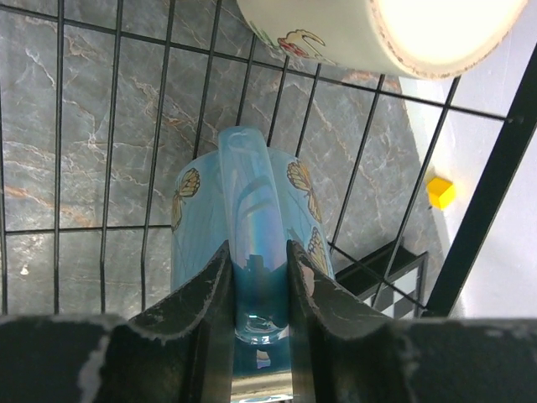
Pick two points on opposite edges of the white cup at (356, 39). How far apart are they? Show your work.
Actual span ≈ 12.3 cm
Opposite edges: (260, 39), (502, 39)
Apparent span = 502 - 260 = 242 px
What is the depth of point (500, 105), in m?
0.310
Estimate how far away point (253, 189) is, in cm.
14.2
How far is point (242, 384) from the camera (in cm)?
12.9
